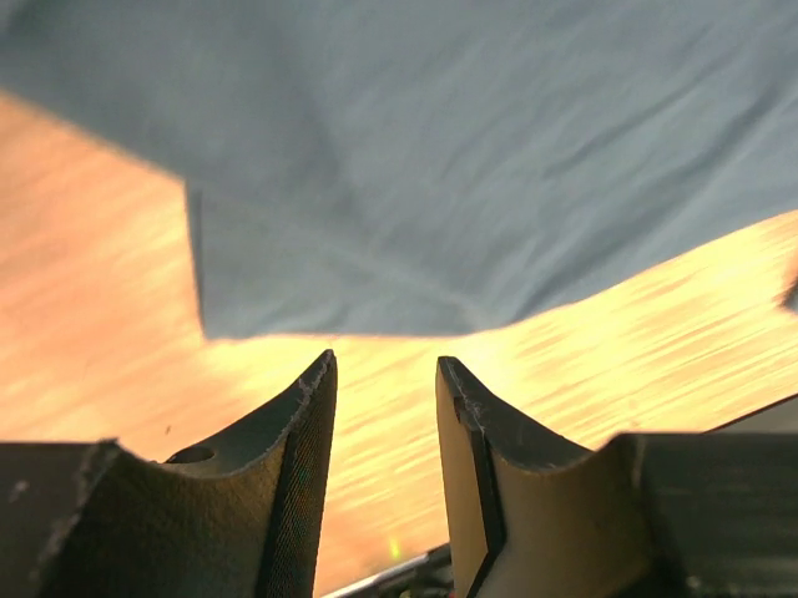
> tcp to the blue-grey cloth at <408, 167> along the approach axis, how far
93 millimetres.
